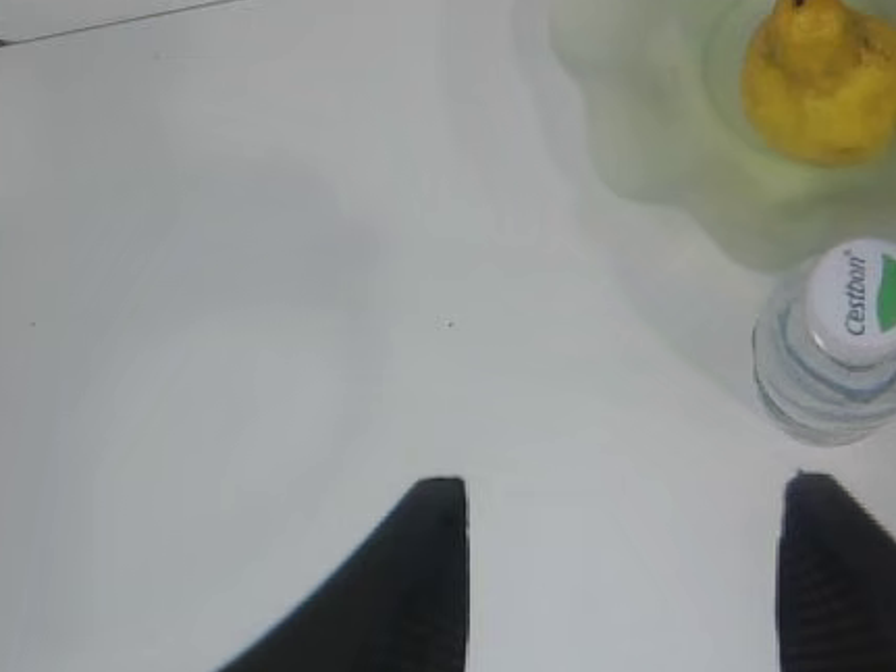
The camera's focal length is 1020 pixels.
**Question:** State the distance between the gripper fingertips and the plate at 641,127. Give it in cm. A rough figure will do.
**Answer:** Approximately 35 cm.

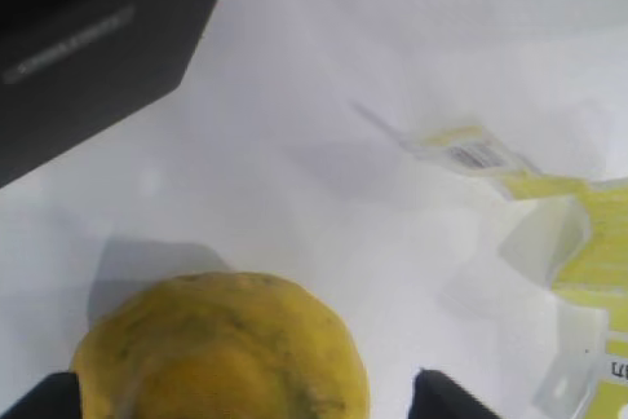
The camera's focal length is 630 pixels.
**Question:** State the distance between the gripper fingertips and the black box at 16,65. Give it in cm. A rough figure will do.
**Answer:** Approximately 7 cm.

